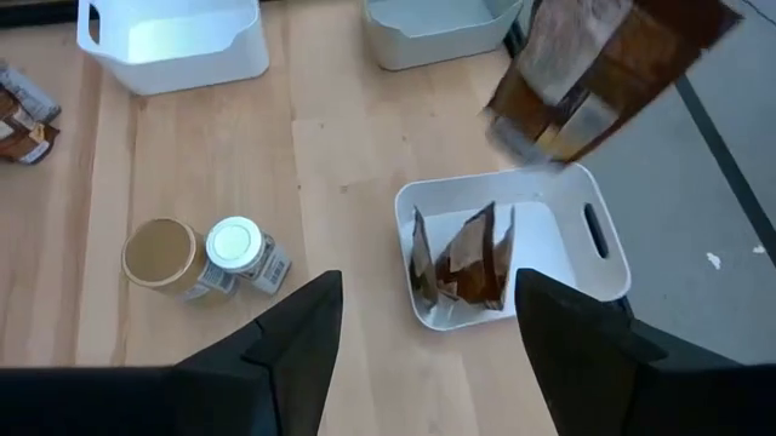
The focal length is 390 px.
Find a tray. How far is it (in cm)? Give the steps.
Pixel: (608, 262)
Edges: (402, 261), (612, 222)
Span in the image = sqrt((612 - 402)**2 + (261 - 222)**2) = 214 px
Real span ~ 20.2 cm
Distance = focal length * real span / span in the image = 390 * 20.2 / 214 = 36.8 cm
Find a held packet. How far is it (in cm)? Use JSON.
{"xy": [602, 67], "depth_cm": 18.3}
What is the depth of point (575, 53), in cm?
18.8
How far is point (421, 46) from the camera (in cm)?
48.1
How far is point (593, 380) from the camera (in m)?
0.07
